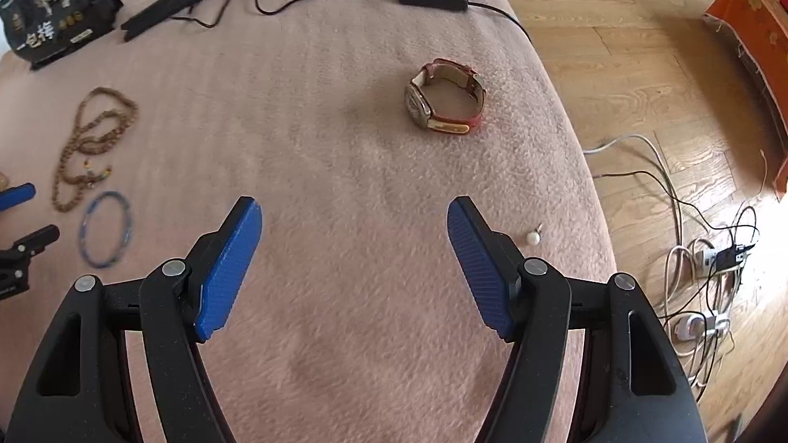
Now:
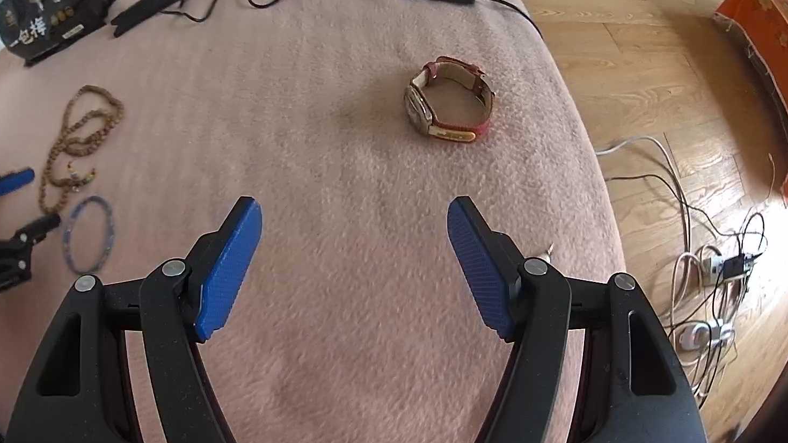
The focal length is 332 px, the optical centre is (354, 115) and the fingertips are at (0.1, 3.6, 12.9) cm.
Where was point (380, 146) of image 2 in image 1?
[384, 139]
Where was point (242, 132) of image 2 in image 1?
[256, 129]
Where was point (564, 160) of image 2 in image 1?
[551, 150]
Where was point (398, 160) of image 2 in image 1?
[401, 150]
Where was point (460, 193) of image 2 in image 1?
[459, 186]
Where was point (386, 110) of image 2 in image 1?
[388, 107]
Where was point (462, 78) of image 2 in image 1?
[457, 78]
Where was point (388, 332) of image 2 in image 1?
[396, 305]
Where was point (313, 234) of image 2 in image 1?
[325, 218]
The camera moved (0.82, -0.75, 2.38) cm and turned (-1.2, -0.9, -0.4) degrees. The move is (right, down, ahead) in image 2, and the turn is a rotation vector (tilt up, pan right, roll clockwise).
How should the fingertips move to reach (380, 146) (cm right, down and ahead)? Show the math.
Match in image 1: (384, 139)
Lens distortion: small
Corrected for the turn = (384, 139) rotated by (1.2, 0.9, 0.4) degrees = (389, 132)
Shift in y = 132 - 146 = -14 px
Pixels from centre = 132 - 115 = 17 px
Depth = (focal length · move down - pixels from centre · move ahead) / shift = (332 · (-0.75) - 17 · 2.38) / (-14) = (-249 - 40.46) / (-14) = -289.46 / (-14) = 20.7 cm
Right of the camera = (x - centre x) · depth / focal length = (380 - 354) · 20.7 / 332 = 1.6 cm
Down from the camera = (y - centre y) · depth / focal length = (146 - 115) · 20.7 / 332 = 1.9 cm
Offset = (right, down, depth) - fingertips = (1.6, 1.9, 20.7) - (0.1, 3.6, 12.9) = (1.5, -1.7, 7.8) cm
Would closing now pinch that exact spot? no
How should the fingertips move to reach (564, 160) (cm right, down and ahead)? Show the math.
Match in image 1: (551, 150)
Lens distortion: too large to triangulate
Estimated depth ≈ 18.7 cm
Right of the camera ≈ 14.0 cm
Down from the camera ≈ 3.0 cm
Offset = (right, down, depth) - fingertips = (14.0, 3.0, 18.7) - (0.1, 3.6, 12.9) = (13.9, -0.6, 5.8) cm
Would closing now pinch that exact spot? no
